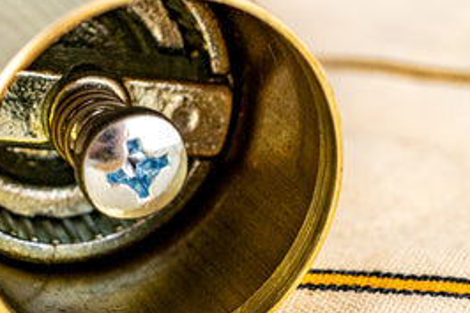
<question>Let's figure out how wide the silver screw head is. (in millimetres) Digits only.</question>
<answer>13</answer>
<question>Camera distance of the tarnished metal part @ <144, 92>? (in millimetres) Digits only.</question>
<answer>253</answer>
